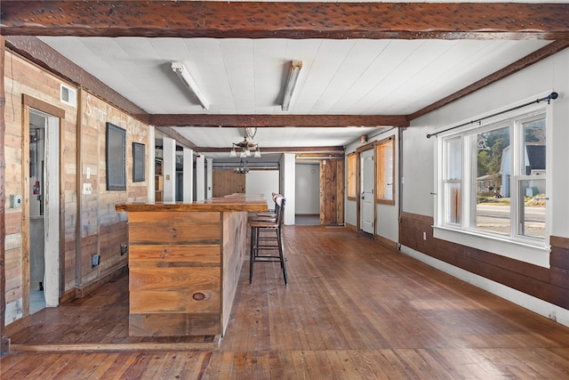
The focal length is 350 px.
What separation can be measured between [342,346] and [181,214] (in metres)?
1.51

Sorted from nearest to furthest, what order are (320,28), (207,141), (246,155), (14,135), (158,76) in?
(320,28) < (14,135) < (158,76) < (246,155) < (207,141)

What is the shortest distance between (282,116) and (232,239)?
2837 mm

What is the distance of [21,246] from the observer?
277 centimetres

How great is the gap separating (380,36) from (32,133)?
143 inches

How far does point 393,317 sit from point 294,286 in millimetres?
1253

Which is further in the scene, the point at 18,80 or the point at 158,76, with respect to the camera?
the point at 158,76

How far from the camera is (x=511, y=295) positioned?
3.44 meters

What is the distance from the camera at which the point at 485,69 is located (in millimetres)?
3502

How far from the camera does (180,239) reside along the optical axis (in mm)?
2568

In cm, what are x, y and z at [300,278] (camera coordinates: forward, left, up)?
(428, -19, -109)

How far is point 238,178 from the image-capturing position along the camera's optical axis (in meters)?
13.0

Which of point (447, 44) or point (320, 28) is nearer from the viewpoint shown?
point (320, 28)

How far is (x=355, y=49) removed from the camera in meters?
3.02

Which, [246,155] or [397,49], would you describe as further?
[246,155]

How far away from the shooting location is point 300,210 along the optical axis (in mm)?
13211

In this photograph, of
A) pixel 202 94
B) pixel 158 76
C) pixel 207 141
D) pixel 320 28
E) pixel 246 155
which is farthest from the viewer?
pixel 207 141

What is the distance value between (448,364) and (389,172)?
5099 millimetres

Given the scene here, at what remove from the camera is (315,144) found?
9.42 m

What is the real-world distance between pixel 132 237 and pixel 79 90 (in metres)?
1.95

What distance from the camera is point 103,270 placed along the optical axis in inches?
160

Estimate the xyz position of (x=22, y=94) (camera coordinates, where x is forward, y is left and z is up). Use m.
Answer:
(2.76, 2.08, 0.75)

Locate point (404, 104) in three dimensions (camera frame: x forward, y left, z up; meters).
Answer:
(4.97, -1.72, 1.22)
